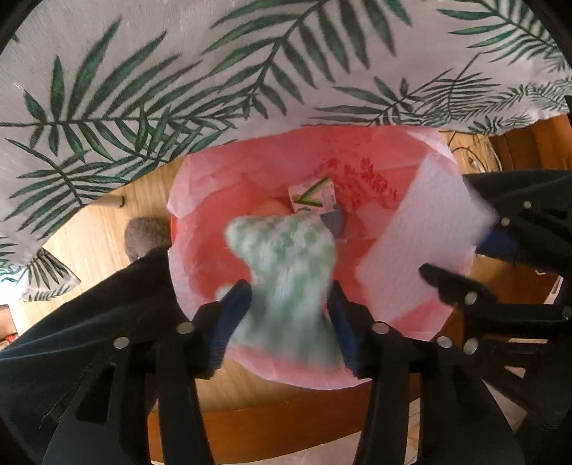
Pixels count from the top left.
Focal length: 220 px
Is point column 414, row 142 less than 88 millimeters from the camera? No.
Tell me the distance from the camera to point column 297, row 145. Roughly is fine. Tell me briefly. 282 millimeters from the camera.
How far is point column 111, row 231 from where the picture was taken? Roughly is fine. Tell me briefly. Maybe 444 millimeters.
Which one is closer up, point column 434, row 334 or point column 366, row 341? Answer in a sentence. Pretty sure it's point column 366, row 341.
